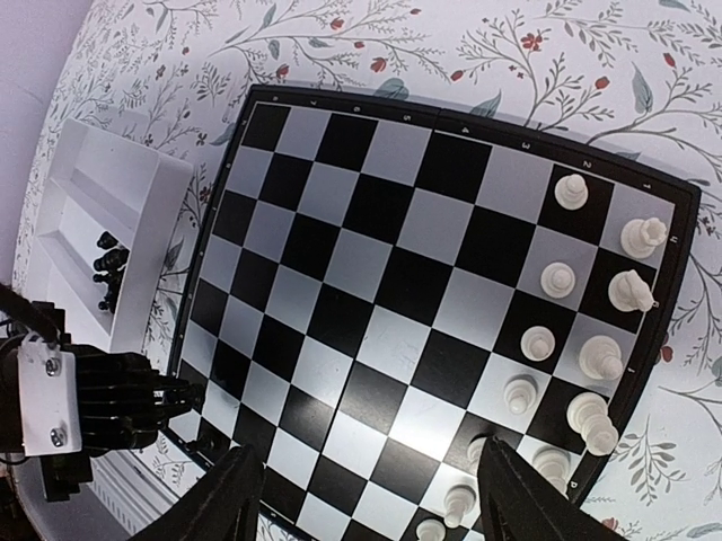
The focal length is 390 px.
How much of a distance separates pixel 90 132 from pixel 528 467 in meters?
0.53

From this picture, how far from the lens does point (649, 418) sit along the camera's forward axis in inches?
5.86

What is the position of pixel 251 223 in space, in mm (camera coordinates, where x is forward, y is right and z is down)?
(233, -70, -28)

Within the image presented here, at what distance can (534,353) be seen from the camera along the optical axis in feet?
0.51

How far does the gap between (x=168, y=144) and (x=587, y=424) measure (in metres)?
0.36

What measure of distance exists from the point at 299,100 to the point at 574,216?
6.80 inches

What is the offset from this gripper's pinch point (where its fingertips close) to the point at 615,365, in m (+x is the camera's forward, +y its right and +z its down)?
(0.027, 0.093, -0.016)

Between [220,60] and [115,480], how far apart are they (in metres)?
0.45

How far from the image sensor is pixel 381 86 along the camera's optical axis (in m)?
0.22

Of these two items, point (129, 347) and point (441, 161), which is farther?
point (129, 347)

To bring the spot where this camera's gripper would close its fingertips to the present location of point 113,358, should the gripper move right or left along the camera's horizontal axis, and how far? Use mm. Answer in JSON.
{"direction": "left", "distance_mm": 86}

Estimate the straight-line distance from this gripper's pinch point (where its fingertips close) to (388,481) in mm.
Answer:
114

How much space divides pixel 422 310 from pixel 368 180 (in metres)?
0.07

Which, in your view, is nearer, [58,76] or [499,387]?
[499,387]

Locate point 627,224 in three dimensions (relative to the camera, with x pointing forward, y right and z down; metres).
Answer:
(0.145, 0.119, -0.020)

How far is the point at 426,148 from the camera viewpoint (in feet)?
0.62

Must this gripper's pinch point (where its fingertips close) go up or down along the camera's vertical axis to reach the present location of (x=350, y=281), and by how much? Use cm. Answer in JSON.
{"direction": "up", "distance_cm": 4.5}

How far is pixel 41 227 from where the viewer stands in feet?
1.23

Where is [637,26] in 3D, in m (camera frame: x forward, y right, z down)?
(0.155, 0.162, -0.142)

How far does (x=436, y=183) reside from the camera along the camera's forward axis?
0.613 feet

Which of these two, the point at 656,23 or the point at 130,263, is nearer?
the point at 656,23

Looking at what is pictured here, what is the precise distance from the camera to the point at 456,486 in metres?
0.17

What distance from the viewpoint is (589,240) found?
0.15 metres

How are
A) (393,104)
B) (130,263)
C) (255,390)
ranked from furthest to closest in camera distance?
(130,263)
(255,390)
(393,104)

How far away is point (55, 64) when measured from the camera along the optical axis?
0.50 m

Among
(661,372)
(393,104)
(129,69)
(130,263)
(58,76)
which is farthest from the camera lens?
(58,76)

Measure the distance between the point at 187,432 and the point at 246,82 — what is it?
0.891 ft
